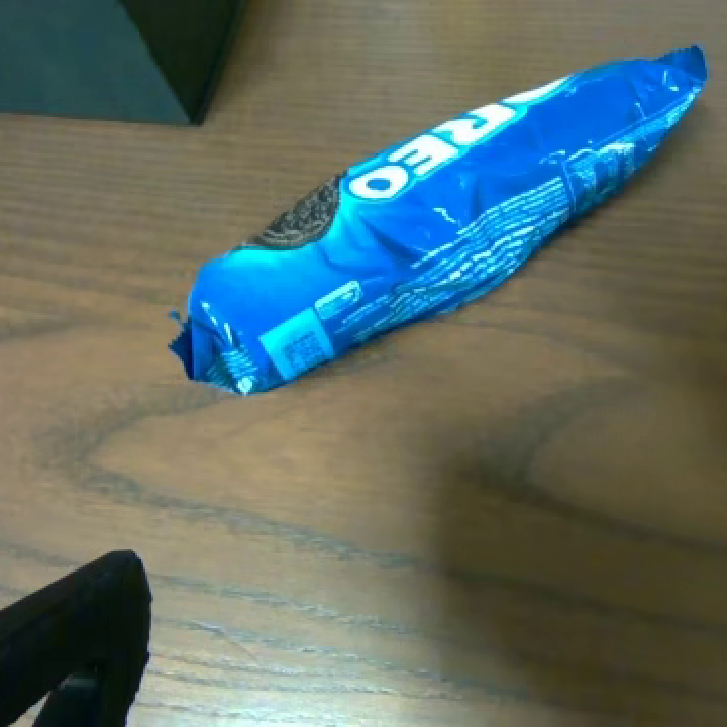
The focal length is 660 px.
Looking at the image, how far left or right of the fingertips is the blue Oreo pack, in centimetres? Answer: left by 1.6
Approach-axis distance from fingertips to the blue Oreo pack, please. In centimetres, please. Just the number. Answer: 11.7
